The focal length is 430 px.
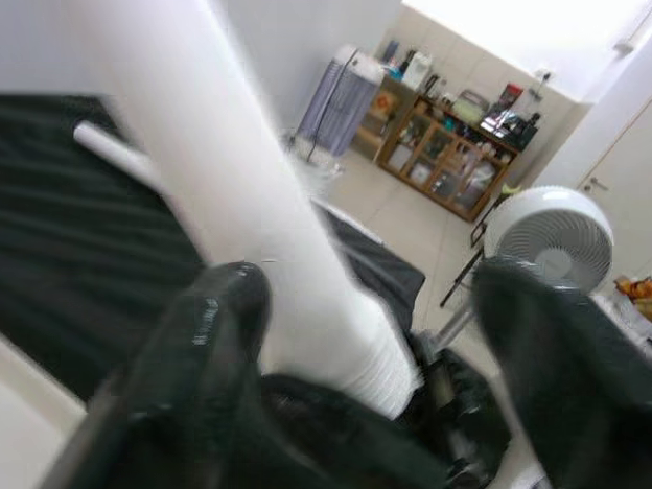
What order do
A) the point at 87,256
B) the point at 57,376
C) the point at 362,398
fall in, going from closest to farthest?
1. the point at 362,398
2. the point at 57,376
3. the point at 87,256

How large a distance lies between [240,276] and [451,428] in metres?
0.11

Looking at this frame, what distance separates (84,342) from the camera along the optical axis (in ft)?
1.05

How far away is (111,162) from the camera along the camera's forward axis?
575mm

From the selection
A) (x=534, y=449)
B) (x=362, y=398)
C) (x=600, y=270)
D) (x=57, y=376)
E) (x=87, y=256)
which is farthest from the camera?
(x=600, y=270)

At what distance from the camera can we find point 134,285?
0.40m

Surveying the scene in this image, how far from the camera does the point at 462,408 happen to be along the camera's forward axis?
158 millimetres

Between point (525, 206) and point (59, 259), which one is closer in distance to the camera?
point (59, 259)

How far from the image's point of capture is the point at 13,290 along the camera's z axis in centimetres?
32.8

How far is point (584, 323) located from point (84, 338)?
34.5 centimetres

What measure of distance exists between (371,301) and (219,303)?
8.4cm

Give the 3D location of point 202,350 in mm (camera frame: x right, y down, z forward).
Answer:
(-19, 16, 64)

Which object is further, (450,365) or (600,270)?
(600,270)

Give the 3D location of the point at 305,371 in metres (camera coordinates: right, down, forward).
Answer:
(-0.006, 0.040, 0.134)

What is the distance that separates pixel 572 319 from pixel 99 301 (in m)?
0.38

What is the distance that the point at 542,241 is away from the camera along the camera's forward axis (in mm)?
934

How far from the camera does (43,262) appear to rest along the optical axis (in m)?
0.37

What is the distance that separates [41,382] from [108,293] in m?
0.11

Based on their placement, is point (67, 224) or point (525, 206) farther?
point (525, 206)

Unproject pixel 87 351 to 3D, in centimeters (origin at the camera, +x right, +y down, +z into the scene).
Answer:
(-17.6, 7.9, 31.3)

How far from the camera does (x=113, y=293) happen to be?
0.38 metres

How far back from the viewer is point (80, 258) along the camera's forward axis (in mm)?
397

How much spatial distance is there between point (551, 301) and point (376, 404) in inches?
3.20
